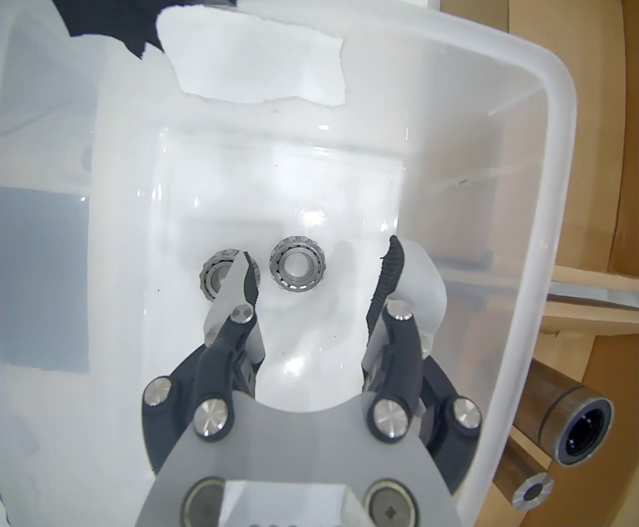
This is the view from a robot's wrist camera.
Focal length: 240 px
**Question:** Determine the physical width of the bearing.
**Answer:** 1.4 inches.

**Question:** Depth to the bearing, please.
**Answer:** 6.3 inches.

